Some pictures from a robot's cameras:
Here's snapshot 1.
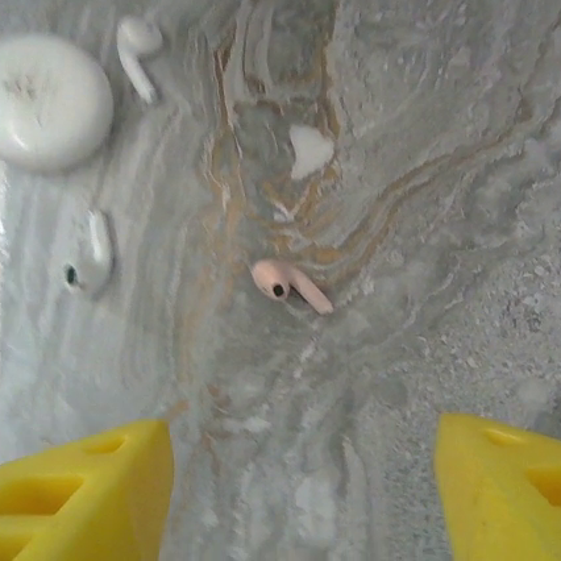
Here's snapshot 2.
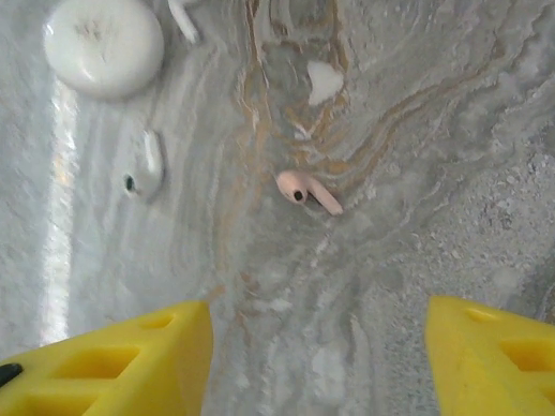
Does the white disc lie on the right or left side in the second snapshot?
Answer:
Left
